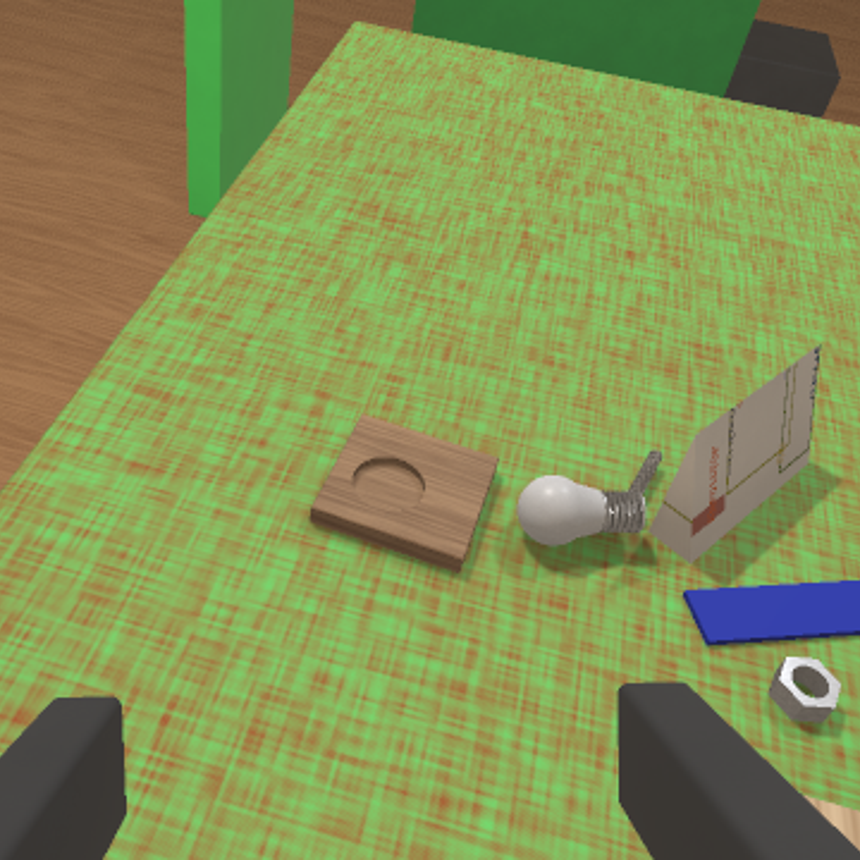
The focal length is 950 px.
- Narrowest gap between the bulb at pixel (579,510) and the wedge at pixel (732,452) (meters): 0.009 m
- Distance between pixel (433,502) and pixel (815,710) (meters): 0.151 m
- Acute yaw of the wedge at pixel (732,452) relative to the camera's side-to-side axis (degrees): 45 degrees
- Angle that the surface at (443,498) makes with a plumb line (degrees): 90 degrees
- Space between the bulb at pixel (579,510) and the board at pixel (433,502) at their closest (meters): 0.013 m
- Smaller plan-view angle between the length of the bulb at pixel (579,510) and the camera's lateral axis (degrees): 7 degrees
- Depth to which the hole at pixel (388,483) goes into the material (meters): 0.004 m
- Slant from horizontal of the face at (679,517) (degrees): 90 degrees
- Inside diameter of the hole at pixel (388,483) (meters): 0.029 m
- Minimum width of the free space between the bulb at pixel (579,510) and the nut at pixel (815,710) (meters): 0.067 m
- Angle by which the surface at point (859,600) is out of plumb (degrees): 90 degrees
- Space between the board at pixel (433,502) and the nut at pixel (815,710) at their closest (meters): 0.116 m
